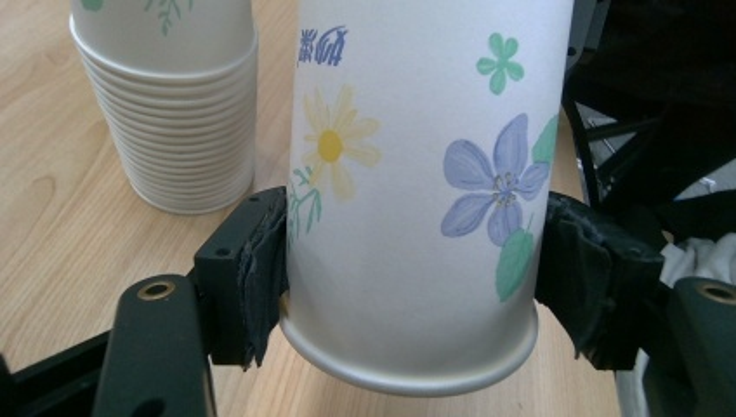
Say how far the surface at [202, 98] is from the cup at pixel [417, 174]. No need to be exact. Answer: 0.12 meters.
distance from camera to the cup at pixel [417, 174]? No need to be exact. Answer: 0.07 meters.
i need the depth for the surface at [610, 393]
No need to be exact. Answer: 0.22 meters.
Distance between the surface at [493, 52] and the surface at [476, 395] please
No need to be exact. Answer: 0.19 meters.
